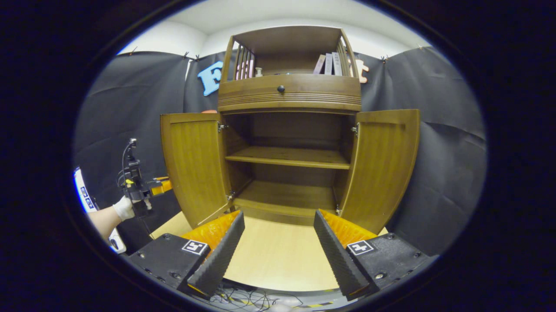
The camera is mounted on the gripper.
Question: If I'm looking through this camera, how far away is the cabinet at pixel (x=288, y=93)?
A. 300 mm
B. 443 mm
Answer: B.

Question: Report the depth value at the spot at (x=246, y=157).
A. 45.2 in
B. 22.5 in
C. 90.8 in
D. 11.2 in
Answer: B.

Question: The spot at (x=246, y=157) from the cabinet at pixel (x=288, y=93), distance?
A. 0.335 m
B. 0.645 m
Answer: A.

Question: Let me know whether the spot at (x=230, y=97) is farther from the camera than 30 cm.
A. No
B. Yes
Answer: B.

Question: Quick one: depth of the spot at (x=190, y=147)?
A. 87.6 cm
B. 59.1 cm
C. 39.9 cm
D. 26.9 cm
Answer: C.

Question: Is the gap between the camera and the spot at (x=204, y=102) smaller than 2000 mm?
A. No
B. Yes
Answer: B.

